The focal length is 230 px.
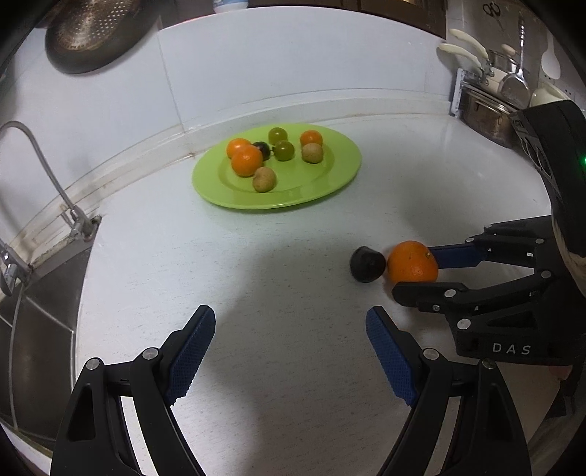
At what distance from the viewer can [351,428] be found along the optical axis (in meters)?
0.102

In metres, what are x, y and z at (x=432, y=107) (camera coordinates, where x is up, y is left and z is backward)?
(0.384, -0.389, -0.432)

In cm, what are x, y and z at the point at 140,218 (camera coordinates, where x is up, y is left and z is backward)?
(4.0, 19.9, -25.0)

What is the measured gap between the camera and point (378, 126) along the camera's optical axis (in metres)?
0.365

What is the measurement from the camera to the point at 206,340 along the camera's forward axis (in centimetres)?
9.7

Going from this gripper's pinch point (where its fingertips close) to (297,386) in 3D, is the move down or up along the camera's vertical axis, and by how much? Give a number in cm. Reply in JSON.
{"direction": "down", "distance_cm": 5.3}

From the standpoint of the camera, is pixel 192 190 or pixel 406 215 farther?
pixel 192 190

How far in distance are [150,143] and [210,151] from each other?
0.130 m

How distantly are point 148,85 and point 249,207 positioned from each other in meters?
0.288

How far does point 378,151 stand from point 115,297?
38.5cm

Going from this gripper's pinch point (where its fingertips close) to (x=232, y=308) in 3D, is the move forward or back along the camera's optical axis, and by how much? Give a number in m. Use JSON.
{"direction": "forward", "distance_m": 0.033}

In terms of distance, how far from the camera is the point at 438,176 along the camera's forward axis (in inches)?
9.88

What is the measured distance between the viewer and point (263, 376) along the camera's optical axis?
130mm

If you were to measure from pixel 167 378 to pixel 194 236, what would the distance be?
17.6 centimetres

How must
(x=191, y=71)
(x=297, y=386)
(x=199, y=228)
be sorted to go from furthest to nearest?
(x=191, y=71)
(x=199, y=228)
(x=297, y=386)

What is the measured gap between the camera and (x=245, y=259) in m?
0.192

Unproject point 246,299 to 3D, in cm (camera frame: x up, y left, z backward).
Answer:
(-3.9, 3.3, -16.8)

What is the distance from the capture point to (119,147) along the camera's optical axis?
28.0cm

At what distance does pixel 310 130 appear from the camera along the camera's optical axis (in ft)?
0.913

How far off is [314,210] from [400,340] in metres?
0.164

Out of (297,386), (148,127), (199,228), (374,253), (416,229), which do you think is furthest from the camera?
(148,127)

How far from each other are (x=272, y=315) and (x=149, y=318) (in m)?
0.109

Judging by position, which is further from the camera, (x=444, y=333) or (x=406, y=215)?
(x=406, y=215)

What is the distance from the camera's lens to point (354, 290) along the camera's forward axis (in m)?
0.164

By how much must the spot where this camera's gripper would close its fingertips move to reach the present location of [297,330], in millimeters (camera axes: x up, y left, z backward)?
(-22, -5, -19)

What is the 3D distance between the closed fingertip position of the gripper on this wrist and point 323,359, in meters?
0.044
